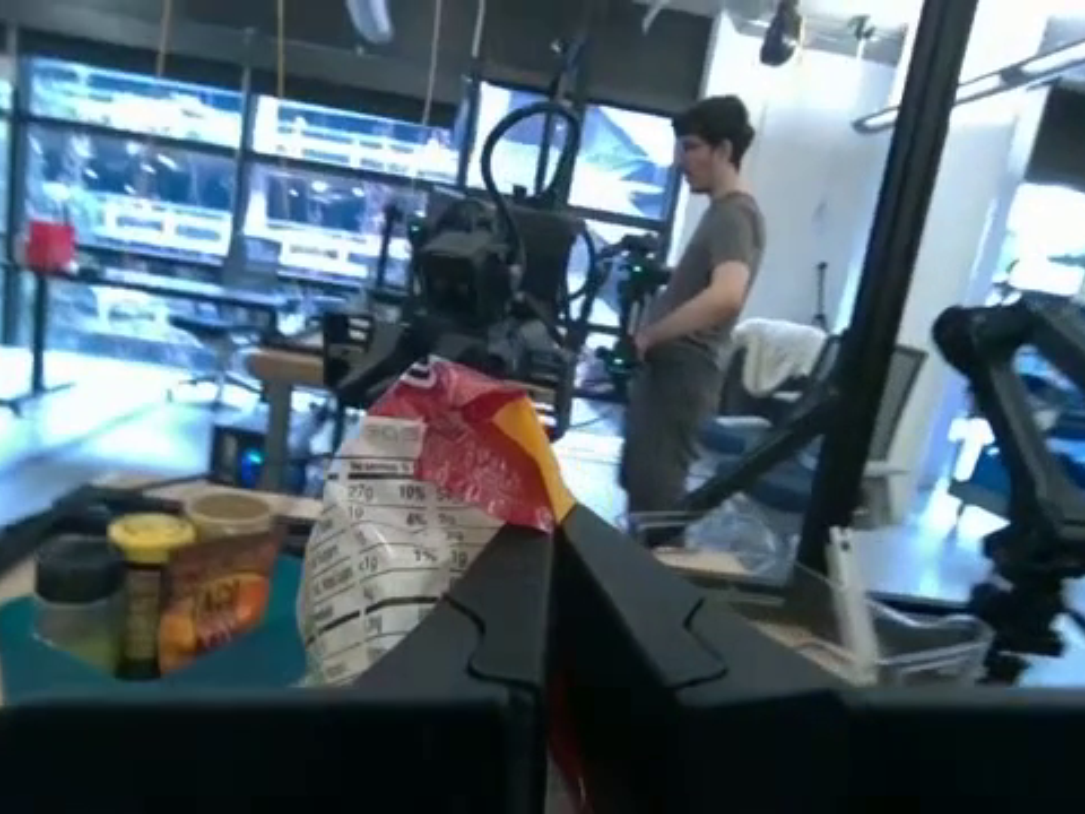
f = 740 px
The small jar @ (82, 564): how long? [centimeters]
Answer: 6.6
